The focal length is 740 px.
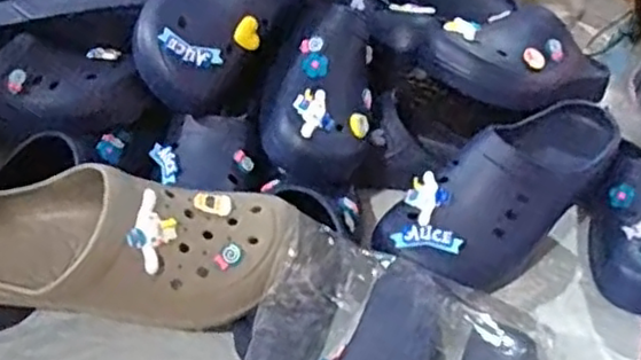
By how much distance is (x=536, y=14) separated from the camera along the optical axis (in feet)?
2.806

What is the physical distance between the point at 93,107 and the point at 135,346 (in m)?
0.256

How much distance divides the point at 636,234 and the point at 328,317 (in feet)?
1.161

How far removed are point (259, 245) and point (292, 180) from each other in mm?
127

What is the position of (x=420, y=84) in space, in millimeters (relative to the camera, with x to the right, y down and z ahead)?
(117, -113, 866)

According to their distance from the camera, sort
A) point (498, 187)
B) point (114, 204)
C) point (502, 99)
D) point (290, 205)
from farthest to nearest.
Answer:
1. point (502, 99)
2. point (498, 187)
3. point (290, 205)
4. point (114, 204)

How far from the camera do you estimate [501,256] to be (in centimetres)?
71.4

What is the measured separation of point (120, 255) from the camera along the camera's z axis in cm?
55.7

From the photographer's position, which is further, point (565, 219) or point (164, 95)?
point (565, 219)

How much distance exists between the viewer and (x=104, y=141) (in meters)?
0.728

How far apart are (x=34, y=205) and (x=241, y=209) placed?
172mm

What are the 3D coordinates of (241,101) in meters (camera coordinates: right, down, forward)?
(-0.086, -0.085, 0.790)

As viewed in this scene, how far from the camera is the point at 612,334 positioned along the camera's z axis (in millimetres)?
711

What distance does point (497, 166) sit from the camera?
721mm

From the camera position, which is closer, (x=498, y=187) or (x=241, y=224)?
(x=241, y=224)

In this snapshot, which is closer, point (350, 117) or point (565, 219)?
point (350, 117)

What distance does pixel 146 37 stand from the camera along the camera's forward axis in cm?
72.2

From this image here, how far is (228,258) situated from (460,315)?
183 millimetres

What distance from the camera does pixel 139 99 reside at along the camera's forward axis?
757 mm

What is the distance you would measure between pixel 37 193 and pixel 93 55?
21.0cm

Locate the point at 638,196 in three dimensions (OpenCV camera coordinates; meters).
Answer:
(0.326, 0.016, 0.772)

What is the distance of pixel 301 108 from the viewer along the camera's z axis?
712mm

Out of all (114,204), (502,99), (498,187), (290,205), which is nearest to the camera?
(114,204)
